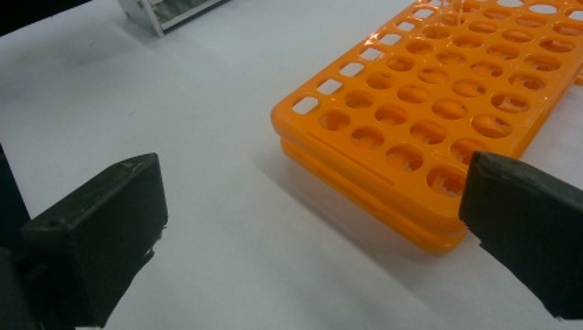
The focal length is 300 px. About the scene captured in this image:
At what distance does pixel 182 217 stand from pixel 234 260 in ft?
0.167

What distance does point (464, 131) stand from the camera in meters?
0.153

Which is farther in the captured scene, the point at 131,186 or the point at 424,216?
the point at 424,216

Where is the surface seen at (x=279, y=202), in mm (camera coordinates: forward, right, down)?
(199, -7, 25)

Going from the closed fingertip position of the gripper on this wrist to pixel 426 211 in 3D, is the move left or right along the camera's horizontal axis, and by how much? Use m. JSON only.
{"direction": "right", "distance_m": 0.051}

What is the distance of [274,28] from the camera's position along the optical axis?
34.7 centimetres

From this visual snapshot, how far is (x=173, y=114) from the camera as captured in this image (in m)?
0.272

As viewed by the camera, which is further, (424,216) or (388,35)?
(388,35)

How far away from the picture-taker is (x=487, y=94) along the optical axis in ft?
0.550

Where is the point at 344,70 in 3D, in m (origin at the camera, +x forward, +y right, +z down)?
(0.222, 0.040, -0.070)

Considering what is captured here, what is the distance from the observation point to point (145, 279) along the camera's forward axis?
0.178m

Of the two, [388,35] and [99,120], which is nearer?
[388,35]

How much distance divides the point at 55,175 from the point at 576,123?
39.8 centimetres

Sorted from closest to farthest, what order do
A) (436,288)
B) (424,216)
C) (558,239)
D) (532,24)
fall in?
1. (558,239)
2. (424,216)
3. (436,288)
4. (532,24)

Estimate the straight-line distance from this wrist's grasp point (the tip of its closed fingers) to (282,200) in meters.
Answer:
0.091

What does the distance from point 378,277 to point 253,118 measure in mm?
158

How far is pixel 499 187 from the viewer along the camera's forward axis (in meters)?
0.071

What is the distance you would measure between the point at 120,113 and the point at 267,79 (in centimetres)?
14.4

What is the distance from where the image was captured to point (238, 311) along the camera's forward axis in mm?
160

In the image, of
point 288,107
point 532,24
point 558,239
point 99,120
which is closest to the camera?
point 558,239

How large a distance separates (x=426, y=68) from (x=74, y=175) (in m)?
0.276

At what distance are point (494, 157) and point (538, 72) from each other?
5.61 inches

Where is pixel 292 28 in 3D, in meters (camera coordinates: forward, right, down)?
(0.341, 0.001, -0.156)

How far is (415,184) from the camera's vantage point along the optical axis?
5.42 inches

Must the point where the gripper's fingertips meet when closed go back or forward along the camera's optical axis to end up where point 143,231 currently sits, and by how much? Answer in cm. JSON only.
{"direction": "back", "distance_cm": 3.7}

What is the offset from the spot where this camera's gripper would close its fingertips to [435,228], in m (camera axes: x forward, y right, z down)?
(0.019, 0.055, 0.022)

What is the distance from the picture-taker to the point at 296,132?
17.2 centimetres
